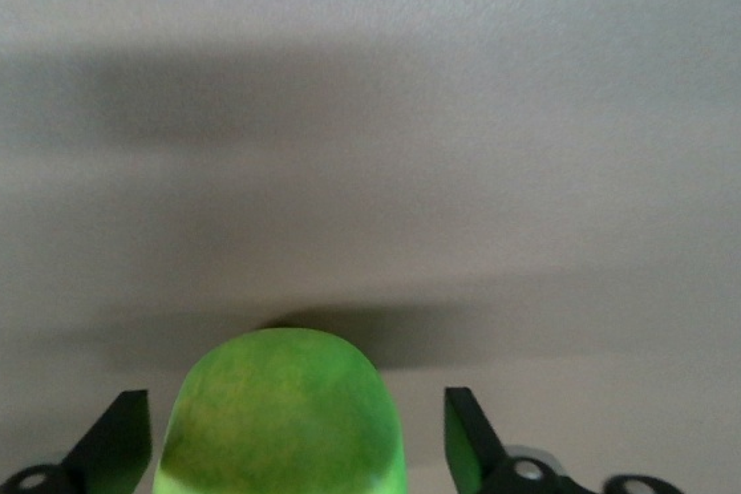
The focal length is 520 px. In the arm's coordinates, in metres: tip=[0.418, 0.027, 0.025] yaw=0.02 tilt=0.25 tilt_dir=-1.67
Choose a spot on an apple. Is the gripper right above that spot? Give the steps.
Apple: pixel (283, 430)
Where the gripper would land: (297, 400)
Error right in the picture ≈ -0.001 m
Error up in the picture ≈ 0.013 m (measured parallel to the ground, though from here the point appears below the landing spot)
Picture right, in the arm's axes = (cos(yaw), sin(yaw)) = (cos(0.02), sin(0.02)) = (1.000, 0.020)
Picture up, in the arm's axes = (-sin(yaw), cos(yaw)) = (-0.020, 1.000)
Move = error right × picture right + error up × picture up = -0.001 × (1.000, 0.020) + 0.013 × (-0.020, 1.000) = (-0.001, 0.013) m
Target = tip + move = (0.418, 0.027) + (-0.001, 0.013) = (0.417, 0.040) m
Length of the move = √((-0.001)² + 0.013²) = 0.013 m
Lined up (within 0.02 m)? 0.013 < 0.02, so yes
